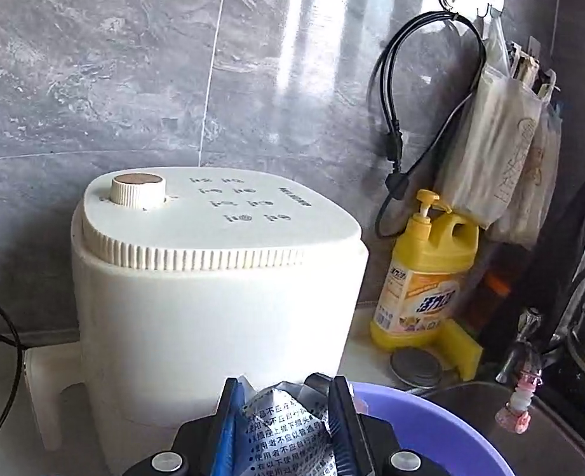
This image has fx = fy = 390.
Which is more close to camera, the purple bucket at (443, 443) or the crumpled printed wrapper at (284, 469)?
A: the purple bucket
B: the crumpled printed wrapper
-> B
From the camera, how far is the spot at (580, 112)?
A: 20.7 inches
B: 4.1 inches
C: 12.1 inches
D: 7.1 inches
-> A
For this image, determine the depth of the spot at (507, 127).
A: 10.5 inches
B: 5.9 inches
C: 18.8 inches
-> C
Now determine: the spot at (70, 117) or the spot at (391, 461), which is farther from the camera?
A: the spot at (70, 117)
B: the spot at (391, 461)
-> A
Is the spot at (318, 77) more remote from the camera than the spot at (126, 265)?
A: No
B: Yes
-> B
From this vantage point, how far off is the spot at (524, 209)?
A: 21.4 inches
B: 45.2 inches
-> A
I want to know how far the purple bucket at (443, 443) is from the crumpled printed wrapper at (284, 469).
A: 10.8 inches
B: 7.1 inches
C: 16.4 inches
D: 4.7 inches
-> B
